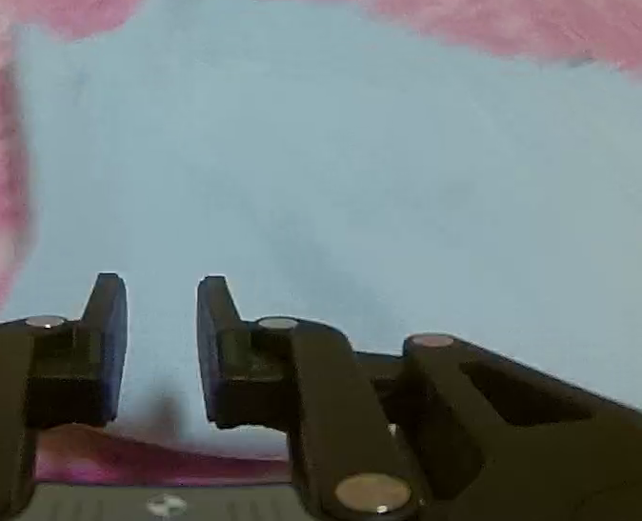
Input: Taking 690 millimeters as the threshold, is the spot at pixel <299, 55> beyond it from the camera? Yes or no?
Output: no
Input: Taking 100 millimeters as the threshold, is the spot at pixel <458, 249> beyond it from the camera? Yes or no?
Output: yes
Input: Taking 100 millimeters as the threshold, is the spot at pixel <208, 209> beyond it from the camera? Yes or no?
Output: yes
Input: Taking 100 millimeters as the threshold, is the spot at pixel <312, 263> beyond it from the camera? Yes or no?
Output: yes
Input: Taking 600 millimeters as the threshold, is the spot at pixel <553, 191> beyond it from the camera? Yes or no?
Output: no
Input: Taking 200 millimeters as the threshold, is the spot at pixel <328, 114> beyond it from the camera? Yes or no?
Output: yes
